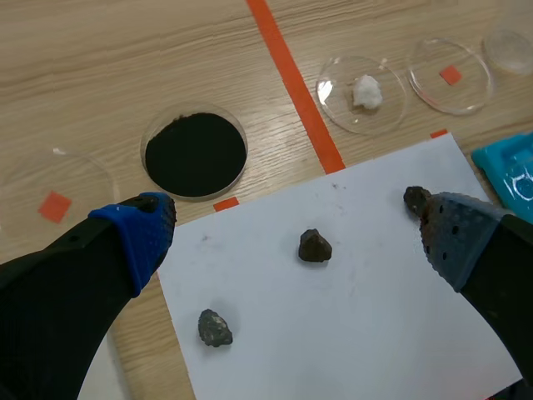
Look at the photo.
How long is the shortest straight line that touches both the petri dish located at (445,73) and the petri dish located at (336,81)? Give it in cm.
1.0
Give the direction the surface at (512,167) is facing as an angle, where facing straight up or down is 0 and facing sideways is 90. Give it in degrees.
4
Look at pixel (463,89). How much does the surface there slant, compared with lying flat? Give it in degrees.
1
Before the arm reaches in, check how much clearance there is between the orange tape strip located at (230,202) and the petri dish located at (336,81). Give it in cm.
12.0
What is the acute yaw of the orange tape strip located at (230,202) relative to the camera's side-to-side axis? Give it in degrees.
25
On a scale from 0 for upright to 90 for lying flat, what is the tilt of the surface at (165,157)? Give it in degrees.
88
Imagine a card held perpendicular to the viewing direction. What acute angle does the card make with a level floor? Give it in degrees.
20
